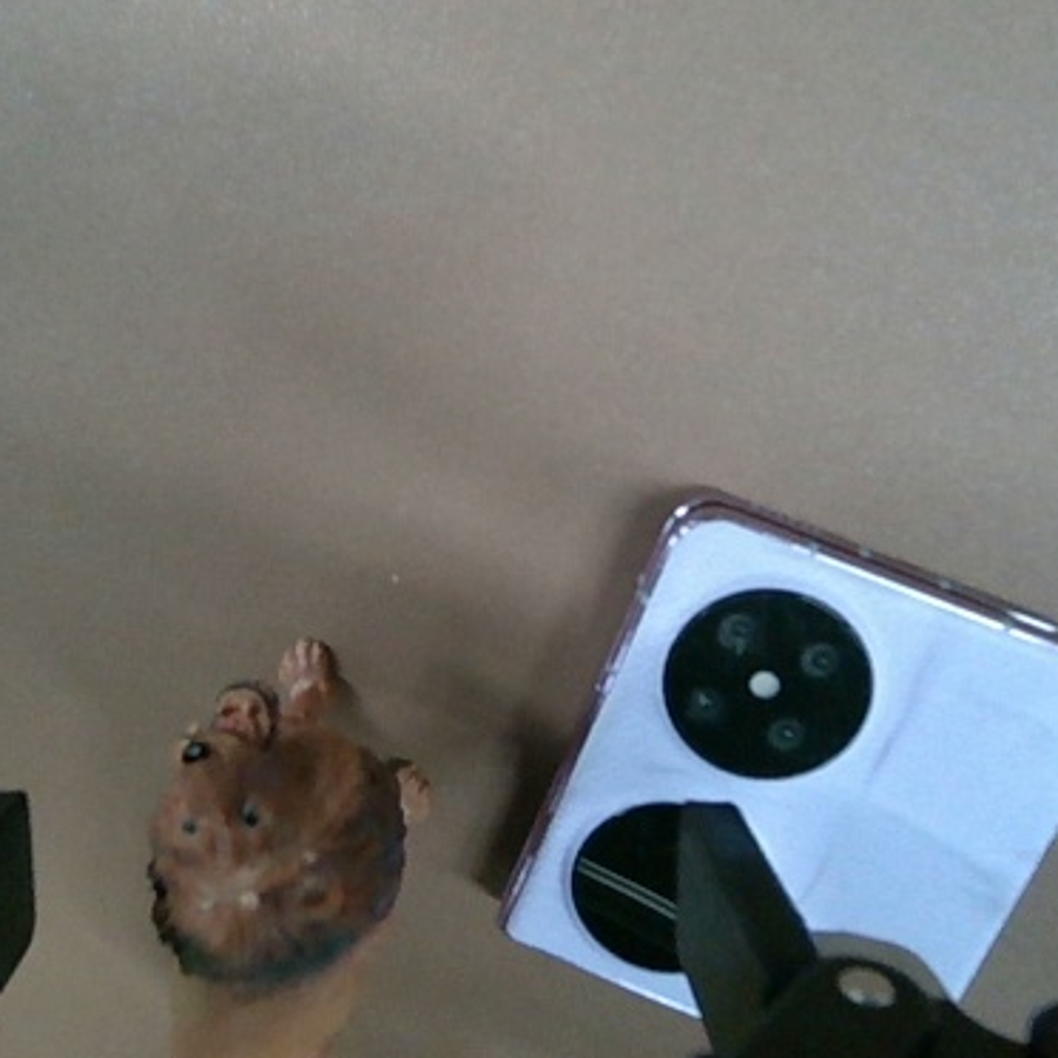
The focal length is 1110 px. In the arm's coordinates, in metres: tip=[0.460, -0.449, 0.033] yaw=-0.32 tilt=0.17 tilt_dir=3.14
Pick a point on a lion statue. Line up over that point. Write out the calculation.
Lion statue: pixel (274, 851)
Spot straight below the gripper: (357, 869)
Offset right in the picture ≈ -0.002 m
Offset up in the picture ≈ 0.019 m
Picture right, in the arm's axes = (cos(yaw), sin(yaw)) = (cos(-0.32), sin(-0.32)) = (0.949, -0.315)
Picture up, in the arm's axes = (-sin(yaw), cos(yaw)) = (0.315, 0.949)
Move = offset right × picture right + offset up × picture up = -0.002 × (0.949, -0.315) + 0.019 × (0.315, 0.949) = (0.004, 0.019) m
Target = tip + move = (0.460, -0.449) + (0.004, 0.019) = (0.464, -0.430) m
Distance to move = √(0.004² + 0.019²) = 0.019 m
Lined up to begin with (within 0.02 m)? 0.019 < 0.02, so yes
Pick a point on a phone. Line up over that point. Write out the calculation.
Phone: pixel (814, 755)
Spot straight below the gripper: (357, 869)
Offset right in the picture ≈ 0.068 m
Offset up in the picture ≈ 0.013 m
Picture right, in the arm's axes = (cos(yaw), sin(yaw)) = (cos(-0.32), sin(-0.32)) = (0.949, -0.315)
Picture up, in the arm's axes = (-sin(yaw), cos(yaw)) = (0.315, 0.949)
Move = offset right × picture right + offset up × picture up = 0.068 × (0.949, -0.315) + 0.013 × (0.315, 0.949) = (0.069, -0.009) m
Target = tip + move = (0.460, -0.449) + (0.069, -0.009) = (0.529, -0.458) m
Distance to move = √(0.069² + (-0.009)²) = 0.070 m
Lined up to begin with (within 0.02 m)? 0.070 ≥ 0.02, so no
